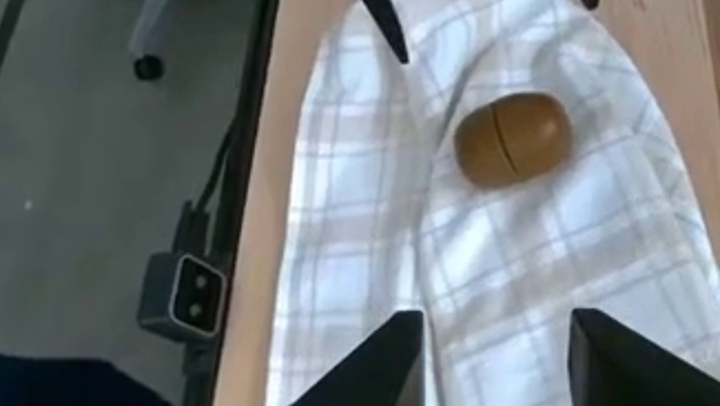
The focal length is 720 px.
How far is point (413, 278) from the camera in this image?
42.0cm

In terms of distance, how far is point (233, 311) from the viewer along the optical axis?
474mm

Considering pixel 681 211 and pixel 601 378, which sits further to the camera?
pixel 681 211

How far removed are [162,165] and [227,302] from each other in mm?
1336

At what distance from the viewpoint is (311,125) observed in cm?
48.0

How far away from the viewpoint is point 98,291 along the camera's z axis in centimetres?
165.9

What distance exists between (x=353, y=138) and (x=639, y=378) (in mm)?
407

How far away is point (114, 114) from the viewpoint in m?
1.902

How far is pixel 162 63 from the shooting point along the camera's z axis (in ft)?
6.259

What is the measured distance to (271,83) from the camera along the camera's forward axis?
0.551 m

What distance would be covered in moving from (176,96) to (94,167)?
10.48 inches

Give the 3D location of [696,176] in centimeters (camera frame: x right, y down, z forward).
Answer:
(19.1, -1.5, 39.0)

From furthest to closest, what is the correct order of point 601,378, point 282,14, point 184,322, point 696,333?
1. point 282,14
2. point 184,322
3. point 696,333
4. point 601,378

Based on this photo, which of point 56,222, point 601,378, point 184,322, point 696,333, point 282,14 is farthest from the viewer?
point 56,222

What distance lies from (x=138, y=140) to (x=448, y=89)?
1.503 meters

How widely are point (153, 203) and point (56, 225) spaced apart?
280 mm

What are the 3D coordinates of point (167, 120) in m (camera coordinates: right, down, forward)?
(-0.462, -0.199, 1.811)

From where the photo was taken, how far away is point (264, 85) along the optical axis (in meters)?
0.554

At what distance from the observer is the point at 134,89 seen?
75.20 inches

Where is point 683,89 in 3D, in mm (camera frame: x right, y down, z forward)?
(196, -68, 416)

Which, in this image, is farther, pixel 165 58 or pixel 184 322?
pixel 165 58

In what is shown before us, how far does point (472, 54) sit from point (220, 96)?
54.72 inches
